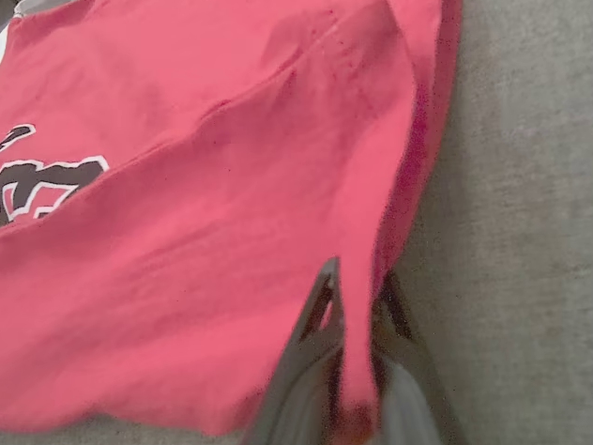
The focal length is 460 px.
Compare the depth of the point at x=471, y=354 and the point at x=181, y=332; which is closer to the camera?
=> the point at x=471, y=354
Measured from the camera, is the point at x=495, y=1 farther than the point at x=570, y=165?
=> yes
Which of the point at x=161, y=311 and the point at x=373, y=54 is at the front, depth-wise?
=> the point at x=373, y=54
At what distance from the camera does the point at x=323, y=107 appear?
=> approximately 11.8 centimeters
How long would a straight line from the point at x=570, y=165 to the point at x=161, y=311 be?
=> approximately 11.4 centimeters
